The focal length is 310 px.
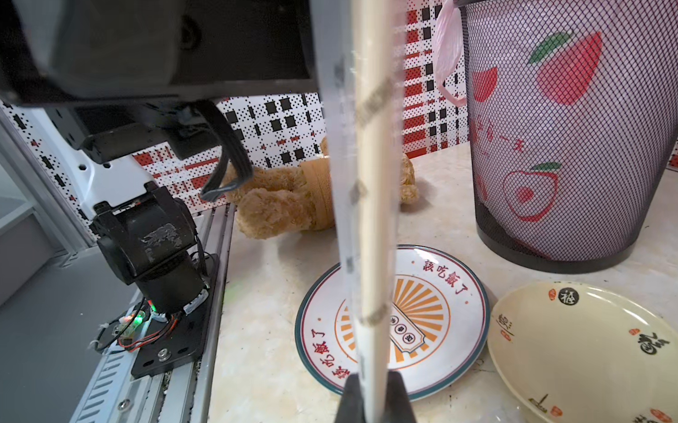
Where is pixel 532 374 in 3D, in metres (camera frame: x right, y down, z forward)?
(0.165, 0.130, 0.239)

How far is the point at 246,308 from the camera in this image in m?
0.404

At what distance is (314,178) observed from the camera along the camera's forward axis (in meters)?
0.499

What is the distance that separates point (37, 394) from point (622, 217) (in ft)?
2.136

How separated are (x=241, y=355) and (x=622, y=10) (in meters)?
0.441

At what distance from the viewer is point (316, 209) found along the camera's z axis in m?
0.486

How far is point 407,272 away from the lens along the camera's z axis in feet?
1.238

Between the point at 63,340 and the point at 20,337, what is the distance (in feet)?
0.253

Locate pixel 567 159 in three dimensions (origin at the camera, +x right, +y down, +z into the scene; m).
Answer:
(0.217, -0.046, 0.272)

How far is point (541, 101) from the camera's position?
261 mm

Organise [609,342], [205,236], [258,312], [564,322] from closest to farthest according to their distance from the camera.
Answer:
[609,342] → [564,322] → [258,312] → [205,236]

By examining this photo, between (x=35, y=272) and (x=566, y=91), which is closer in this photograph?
(x=566, y=91)

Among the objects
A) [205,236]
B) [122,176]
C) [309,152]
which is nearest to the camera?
[122,176]

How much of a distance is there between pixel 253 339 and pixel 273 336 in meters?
0.024

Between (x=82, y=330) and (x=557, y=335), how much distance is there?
1.872 ft

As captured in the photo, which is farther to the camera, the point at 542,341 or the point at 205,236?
the point at 205,236

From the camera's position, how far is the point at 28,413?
0.341 meters

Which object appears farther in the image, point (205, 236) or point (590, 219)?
point (205, 236)

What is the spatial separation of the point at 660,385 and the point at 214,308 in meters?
0.460

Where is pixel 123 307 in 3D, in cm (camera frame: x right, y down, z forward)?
(-30.0, 12.8, 46.1)

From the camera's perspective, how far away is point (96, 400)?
0.331 meters

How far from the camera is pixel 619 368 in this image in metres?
0.226

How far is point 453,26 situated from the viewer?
0.342 metres
